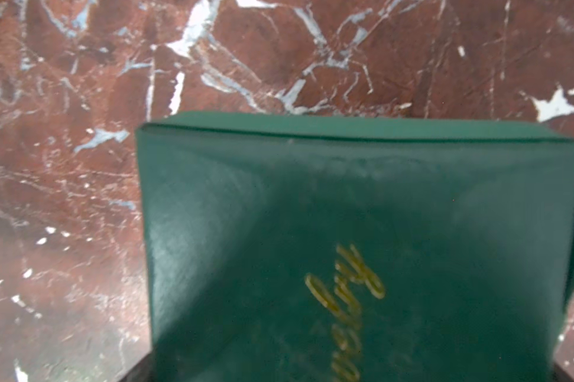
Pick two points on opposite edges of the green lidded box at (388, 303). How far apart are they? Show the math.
Physical size: about 8.1 cm
Endpoints: (149, 303), (566, 303)
Size in the image = 566 - 149 = 417 px
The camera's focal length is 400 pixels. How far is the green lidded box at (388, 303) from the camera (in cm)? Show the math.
Depth = focal length * physical size / size in the image = 400 * 8.1 / 417 = 7.8 cm
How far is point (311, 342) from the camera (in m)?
0.078
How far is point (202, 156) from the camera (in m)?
0.075
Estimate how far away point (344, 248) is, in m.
0.075
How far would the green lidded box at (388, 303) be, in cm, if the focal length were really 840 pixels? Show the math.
Depth = focal length * physical size / size in the image = 840 * 8.1 / 417 = 16.3 cm
